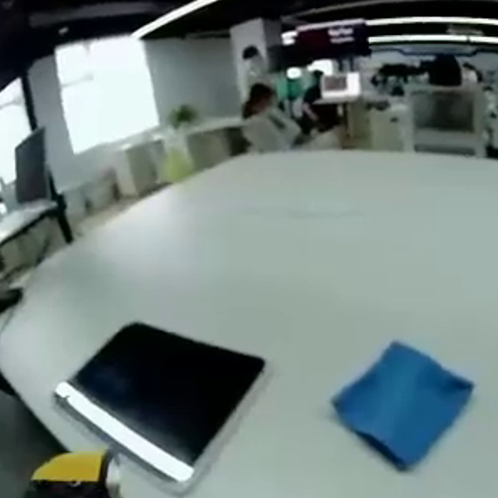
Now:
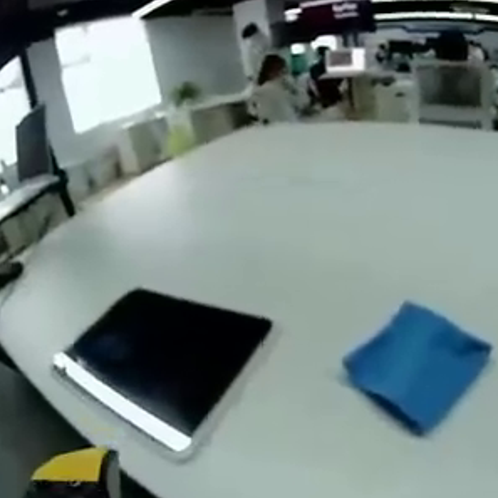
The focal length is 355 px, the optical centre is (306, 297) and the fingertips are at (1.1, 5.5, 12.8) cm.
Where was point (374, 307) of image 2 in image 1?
[363, 343]
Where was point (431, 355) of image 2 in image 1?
[417, 394]
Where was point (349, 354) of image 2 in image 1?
[338, 393]
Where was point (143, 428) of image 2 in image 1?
[145, 458]
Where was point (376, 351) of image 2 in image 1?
[364, 390]
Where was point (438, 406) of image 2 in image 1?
[423, 443]
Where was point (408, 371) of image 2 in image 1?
[395, 410]
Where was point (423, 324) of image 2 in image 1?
[409, 363]
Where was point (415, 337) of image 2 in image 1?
[401, 377]
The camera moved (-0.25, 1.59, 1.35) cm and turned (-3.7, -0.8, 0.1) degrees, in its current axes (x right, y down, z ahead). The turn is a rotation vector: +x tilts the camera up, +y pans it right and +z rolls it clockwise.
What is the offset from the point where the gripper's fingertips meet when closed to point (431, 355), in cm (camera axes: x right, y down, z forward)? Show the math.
Match in image 1: (417, 394)
Lens distortion: too large to triangulate
Depth by eye ≈ 26.6 cm
Right of the camera ≈ 9.9 cm
Down from the camera ≈ 4.6 cm
Offset = (right, down, depth) - fingertips = (9.9, 4.6, 26.6) - (1.1, 5.5, 12.8) = (8.8, -0.9, 13.8) cm
If I closed now, would that point be between the fingertips? no
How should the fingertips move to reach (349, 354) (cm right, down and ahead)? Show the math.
Match in image 1: (338, 393)
Lens distortion: too large to triangulate
Depth by eye ≈ 27.8 cm
Right of the camera = (x - centre x) × depth / focal length = (349 - 306) × 27.8 / 355 = 3.4 cm
Down from the camera = (y - centre y) × depth / focal length = (354 - 297) × 27.8 / 355 = 4.5 cm
Offset = (right, down, depth) - fingertips = (3.4, 4.5, 27.8) - (1.1, 5.5, 12.8) = (2.3, -1.0, 15.0) cm
If I closed now, would that point be between the fingertips? no
